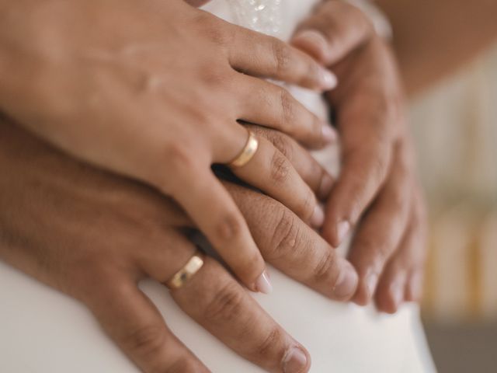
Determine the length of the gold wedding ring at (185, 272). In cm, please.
Around 2.1 centimeters, longest side.
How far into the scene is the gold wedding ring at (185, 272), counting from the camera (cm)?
It's about 37.3 centimeters away.
